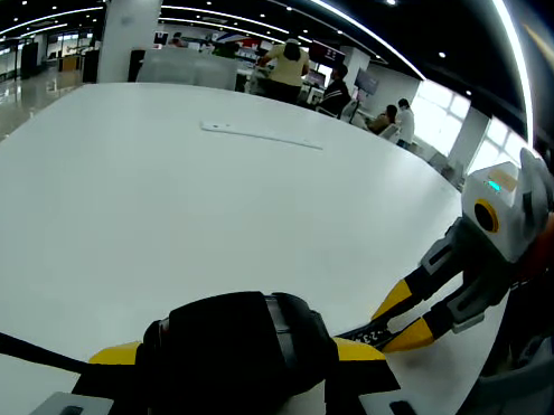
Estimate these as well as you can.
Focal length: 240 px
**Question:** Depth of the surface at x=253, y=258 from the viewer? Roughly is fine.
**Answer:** 21 cm

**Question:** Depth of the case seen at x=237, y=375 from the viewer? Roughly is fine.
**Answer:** 6 cm

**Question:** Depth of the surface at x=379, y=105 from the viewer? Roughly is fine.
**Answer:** 605 cm

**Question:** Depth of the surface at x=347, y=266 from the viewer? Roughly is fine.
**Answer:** 25 cm

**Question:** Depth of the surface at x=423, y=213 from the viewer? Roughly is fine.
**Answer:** 52 cm

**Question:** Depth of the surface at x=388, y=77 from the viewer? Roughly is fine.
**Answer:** 582 cm

